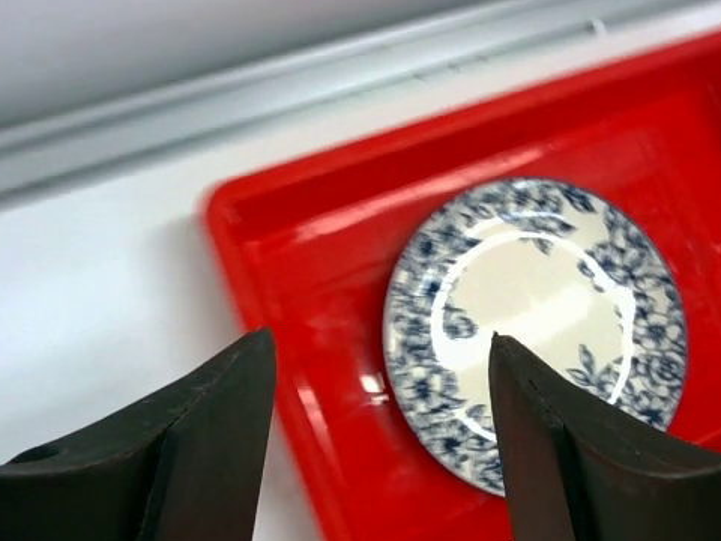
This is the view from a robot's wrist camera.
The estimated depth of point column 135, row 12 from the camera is 36.2 cm.
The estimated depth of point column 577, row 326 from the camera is 39.6 cm.
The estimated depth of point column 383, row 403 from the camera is 38.4 cm.
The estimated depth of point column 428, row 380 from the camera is 37.7 cm.
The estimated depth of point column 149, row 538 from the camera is 7.6 cm.
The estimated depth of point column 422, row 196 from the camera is 41.2 cm.
